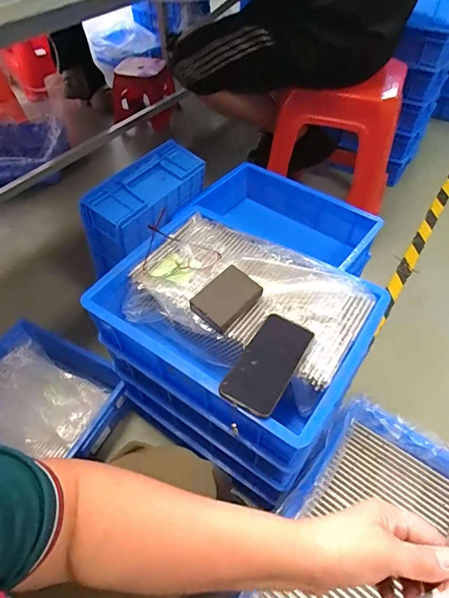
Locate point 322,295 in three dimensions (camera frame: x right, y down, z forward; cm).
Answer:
(15.8, -0.6, 61.4)

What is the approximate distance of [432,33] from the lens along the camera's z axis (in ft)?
3.567

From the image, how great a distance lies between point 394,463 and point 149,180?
74.8 cm

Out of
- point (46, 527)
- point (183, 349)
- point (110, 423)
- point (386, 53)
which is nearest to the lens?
point (46, 527)

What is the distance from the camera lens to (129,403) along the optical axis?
2.870 feet

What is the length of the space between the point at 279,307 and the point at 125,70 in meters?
1.686

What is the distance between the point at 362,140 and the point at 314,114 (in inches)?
5.80

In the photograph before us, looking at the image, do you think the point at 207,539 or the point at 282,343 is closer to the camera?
the point at 207,539

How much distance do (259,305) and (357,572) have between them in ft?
1.268

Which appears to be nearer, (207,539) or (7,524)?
(7,524)

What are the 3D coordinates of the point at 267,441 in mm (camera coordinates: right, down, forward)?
(61, 201, 537)

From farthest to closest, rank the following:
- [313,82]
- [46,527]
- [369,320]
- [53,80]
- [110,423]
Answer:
[53,80] → [313,82] → [110,423] → [369,320] → [46,527]

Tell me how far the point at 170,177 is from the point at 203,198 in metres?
0.131

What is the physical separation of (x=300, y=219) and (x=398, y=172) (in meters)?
0.619

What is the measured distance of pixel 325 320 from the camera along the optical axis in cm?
59.8

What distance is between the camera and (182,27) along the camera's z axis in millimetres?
2229

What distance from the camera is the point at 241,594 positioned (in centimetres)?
52.3

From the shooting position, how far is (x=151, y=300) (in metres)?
0.650

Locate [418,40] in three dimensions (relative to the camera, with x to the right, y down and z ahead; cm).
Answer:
(55.6, -74.2, 109.5)

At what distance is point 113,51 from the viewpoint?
220.2 centimetres

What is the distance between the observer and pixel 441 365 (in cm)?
101.4

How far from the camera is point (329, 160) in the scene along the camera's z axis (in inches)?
63.79

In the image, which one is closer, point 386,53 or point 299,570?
point 299,570
